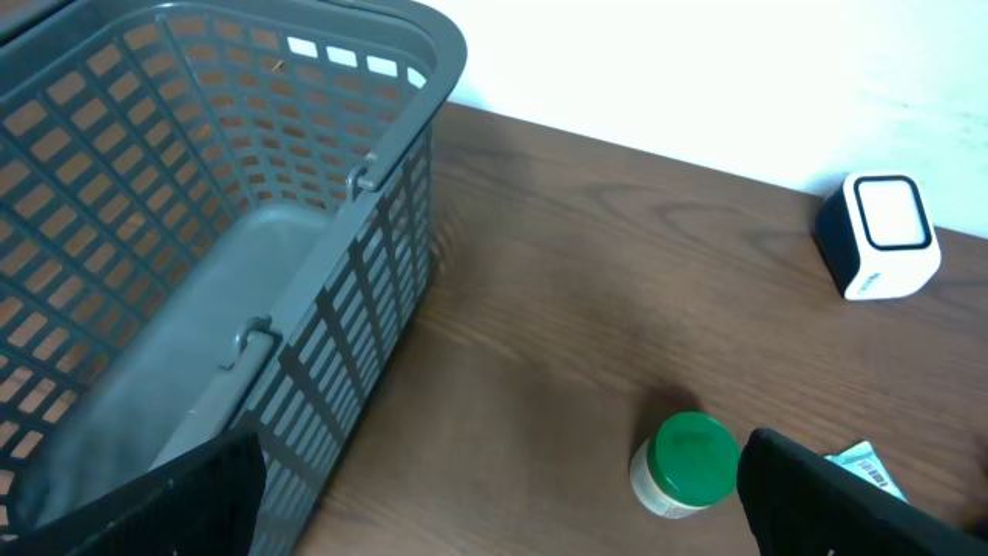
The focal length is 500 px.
(1) lateral/vertical alignment correction for the green-lidded jar
Answer in a sentence.
Solution: Before approaching the green-lidded jar, the arm must first move 13.9 cm to the right and 21.5 cm down.
(2) Give me the depth of the green-lidded jar. Answer in a sentence.
Solution: The camera is separated from the green-lidded jar by 37.2 cm.
